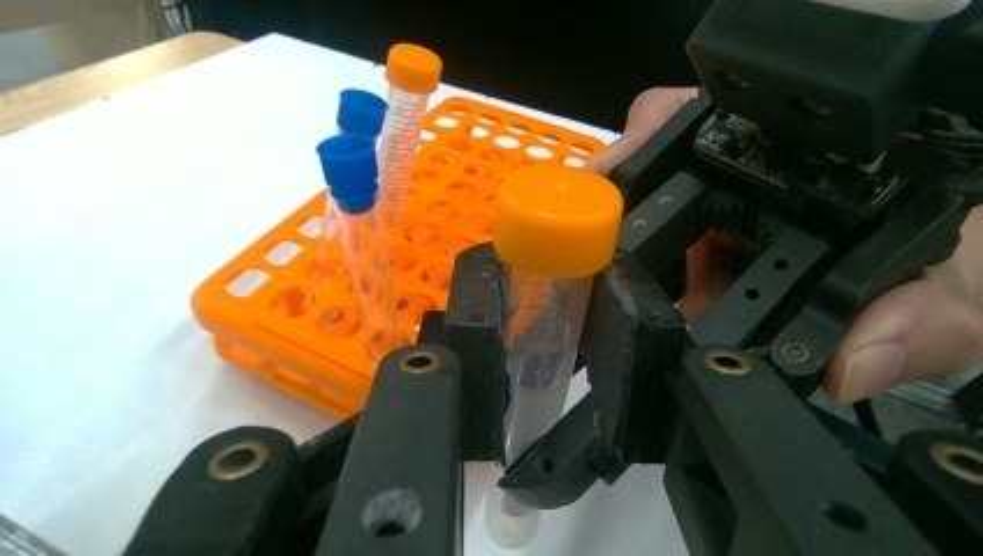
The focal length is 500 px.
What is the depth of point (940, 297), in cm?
10.6
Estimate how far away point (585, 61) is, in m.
0.978
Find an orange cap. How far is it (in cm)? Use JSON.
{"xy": [557, 221], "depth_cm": 7.6}
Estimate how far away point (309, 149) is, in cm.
37.4
